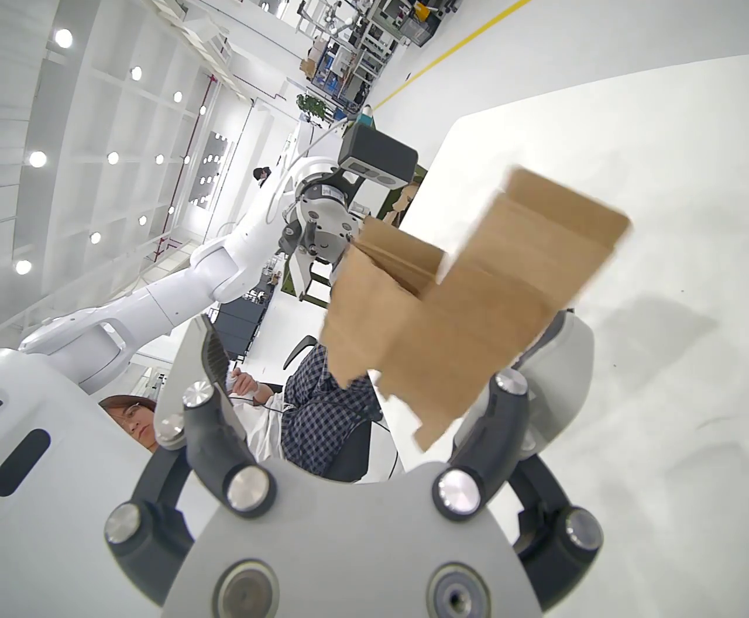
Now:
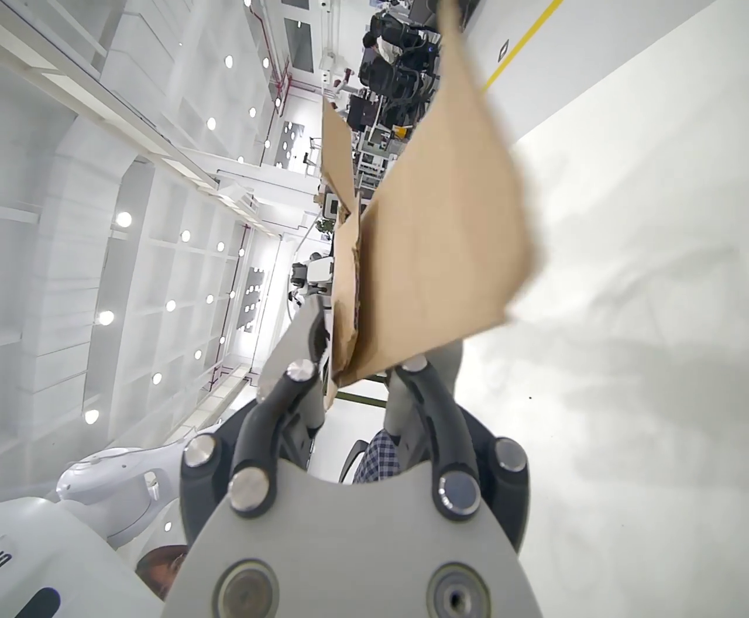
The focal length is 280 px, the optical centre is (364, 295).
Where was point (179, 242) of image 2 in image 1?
[128, 80]
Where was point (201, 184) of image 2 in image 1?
[163, 9]
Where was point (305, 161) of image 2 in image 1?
[300, 12]
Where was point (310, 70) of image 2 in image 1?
out of view
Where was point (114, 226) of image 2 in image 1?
[51, 45]
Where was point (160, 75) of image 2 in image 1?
out of view
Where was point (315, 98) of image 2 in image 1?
out of view
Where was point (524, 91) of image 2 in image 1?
[566, 22]
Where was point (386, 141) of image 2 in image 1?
[403, 18]
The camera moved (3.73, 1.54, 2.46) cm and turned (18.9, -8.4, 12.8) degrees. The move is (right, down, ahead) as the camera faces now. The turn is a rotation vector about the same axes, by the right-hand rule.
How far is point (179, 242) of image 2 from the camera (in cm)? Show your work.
Same point in image 1: (128, 80)
Lens distortion: too large to triangulate
Estimated depth ≈ 510.5 cm
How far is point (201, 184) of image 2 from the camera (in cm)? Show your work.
Same point in image 1: (163, 9)
Lens distortion: too large to triangulate
Estimated depth ≈ 497.7 cm
